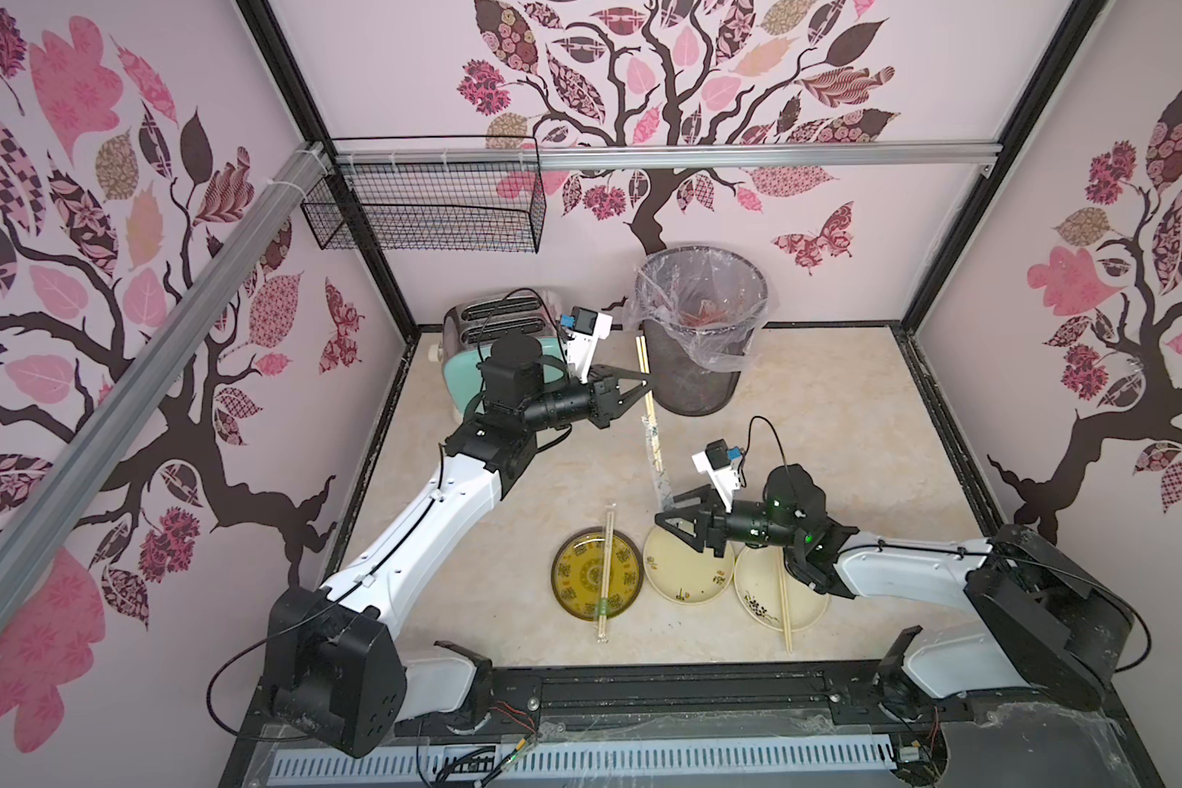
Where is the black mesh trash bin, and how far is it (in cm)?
(700, 308), 109.4 cm
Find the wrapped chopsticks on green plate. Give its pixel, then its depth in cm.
(609, 541), 88.4 cm
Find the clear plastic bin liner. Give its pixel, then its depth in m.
(712, 300), 1.070 m
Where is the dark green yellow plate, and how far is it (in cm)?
(578, 563), 88.3 cm
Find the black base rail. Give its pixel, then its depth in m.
(662, 695), 0.766 m
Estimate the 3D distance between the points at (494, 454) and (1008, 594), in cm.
49.5
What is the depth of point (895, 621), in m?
0.827
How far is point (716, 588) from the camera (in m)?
0.848
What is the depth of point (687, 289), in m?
1.053
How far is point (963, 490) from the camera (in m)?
0.972
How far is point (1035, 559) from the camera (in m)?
0.470
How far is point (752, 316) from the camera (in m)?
0.878
